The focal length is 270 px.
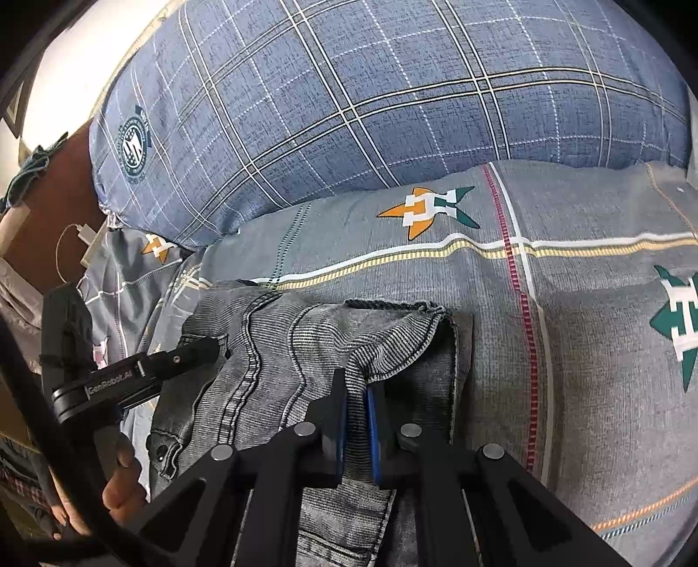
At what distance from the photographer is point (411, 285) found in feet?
0.64

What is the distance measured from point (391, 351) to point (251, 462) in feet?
0.22

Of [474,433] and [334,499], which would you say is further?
[474,433]

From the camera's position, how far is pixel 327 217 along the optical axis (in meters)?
0.30

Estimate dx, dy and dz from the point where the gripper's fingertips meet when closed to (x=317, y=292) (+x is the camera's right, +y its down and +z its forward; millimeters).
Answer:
(-33, -48, 105)

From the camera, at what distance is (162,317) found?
359mm

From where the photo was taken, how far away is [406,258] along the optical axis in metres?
0.21

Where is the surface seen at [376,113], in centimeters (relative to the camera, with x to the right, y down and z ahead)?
(2.6, -21.7, 24.4)

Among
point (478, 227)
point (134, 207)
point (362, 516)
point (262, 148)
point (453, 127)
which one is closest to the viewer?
point (362, 516)

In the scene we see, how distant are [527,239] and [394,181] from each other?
0.20 meters

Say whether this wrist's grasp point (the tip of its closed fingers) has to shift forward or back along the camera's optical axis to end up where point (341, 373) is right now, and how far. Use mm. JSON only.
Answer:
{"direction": "back", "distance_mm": 21}

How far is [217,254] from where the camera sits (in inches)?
15.45

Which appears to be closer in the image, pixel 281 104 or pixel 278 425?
pixel 278 425

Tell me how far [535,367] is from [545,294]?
0.167 feet

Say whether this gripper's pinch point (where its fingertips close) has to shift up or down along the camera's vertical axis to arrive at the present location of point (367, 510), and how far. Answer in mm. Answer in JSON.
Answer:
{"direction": "down", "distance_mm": 52}

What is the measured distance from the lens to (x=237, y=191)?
1.160ft

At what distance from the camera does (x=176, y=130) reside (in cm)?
28.8

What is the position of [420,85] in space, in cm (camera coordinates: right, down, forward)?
(7.2, -23.7, 20.8)

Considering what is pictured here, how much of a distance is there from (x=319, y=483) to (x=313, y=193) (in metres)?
0.36

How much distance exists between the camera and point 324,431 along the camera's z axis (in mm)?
79

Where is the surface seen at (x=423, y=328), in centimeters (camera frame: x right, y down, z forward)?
(2.8, 0.9, 10.6)

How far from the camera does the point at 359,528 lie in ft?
0.29

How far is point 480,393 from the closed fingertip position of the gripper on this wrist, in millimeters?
73

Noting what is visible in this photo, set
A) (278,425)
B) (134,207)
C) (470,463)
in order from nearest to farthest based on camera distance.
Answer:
(470,463), (278,425), (134,207)

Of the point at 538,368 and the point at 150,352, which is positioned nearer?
the point at 538,368

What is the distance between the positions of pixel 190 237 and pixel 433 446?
1.801ft

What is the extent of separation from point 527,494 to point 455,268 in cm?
16.2
